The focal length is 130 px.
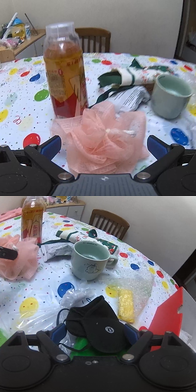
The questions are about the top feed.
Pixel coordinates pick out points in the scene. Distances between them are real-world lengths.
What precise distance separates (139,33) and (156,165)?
1.28 m

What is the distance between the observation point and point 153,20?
1.02 metres

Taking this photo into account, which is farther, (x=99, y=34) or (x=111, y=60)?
(x=99, y=34)

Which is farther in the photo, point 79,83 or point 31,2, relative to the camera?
point 31,2

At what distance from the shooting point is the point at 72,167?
0.16 m

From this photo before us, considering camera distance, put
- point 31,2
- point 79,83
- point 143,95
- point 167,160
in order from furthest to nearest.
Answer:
1. point 31,2
2. point 143,95
3. point 79,83
4. point 167,160

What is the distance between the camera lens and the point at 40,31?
1.02 metres

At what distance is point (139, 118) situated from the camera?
0.17 meters

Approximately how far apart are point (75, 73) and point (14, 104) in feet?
0.76

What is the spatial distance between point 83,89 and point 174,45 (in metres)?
1.35

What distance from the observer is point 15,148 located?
21.3cm

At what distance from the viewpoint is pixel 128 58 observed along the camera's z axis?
0.54 meters

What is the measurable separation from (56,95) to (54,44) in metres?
0.09

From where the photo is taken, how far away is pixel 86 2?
3.045 feet

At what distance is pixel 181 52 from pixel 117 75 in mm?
3178

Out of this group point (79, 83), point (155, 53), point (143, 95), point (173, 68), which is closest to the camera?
point (79, 83)

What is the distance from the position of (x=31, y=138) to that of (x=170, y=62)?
60.4 cm

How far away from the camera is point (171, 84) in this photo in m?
0.29

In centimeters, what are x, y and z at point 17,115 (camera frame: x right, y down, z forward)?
(-19.9, 4.0, 28.4)

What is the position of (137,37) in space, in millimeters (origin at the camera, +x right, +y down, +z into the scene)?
(366, -574, 1132)

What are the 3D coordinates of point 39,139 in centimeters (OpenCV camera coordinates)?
(-11.6, 7.9, 23.5)

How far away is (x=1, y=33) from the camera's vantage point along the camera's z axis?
69.1cm
